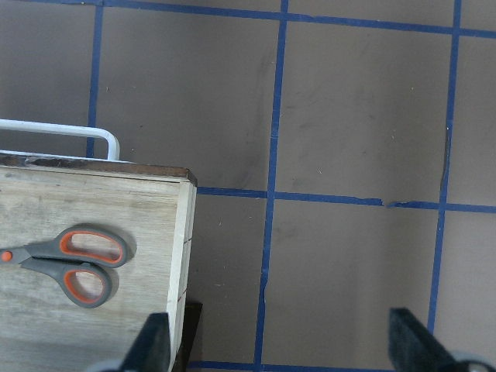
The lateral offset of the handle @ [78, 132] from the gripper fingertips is 0.181m to the left.
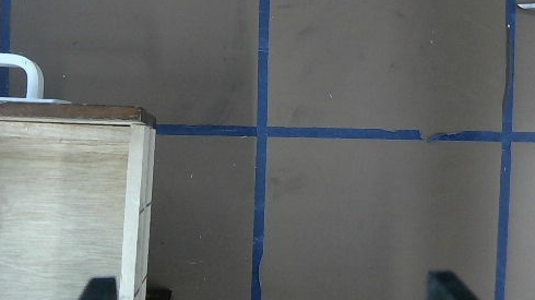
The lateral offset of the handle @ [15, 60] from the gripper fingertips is 0.159m to the left.
